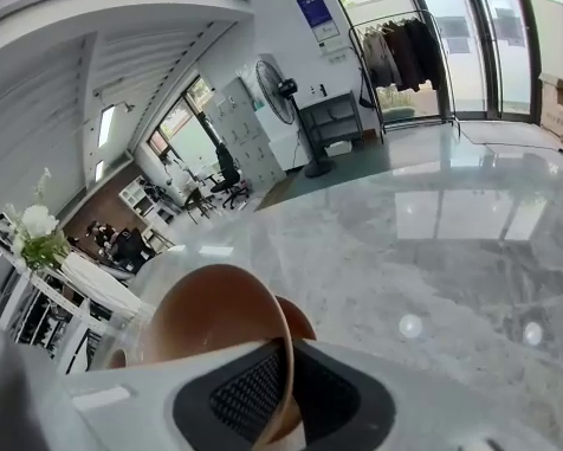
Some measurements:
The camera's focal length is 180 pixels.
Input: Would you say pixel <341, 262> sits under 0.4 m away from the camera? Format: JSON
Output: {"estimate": true}
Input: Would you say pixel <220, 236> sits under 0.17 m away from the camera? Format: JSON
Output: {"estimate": false}
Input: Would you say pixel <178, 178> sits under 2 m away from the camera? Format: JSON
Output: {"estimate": false}
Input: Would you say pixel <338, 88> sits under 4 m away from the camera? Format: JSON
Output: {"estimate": true}
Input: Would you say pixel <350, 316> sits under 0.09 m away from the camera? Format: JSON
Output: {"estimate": false}
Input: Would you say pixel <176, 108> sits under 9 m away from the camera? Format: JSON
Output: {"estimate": true}
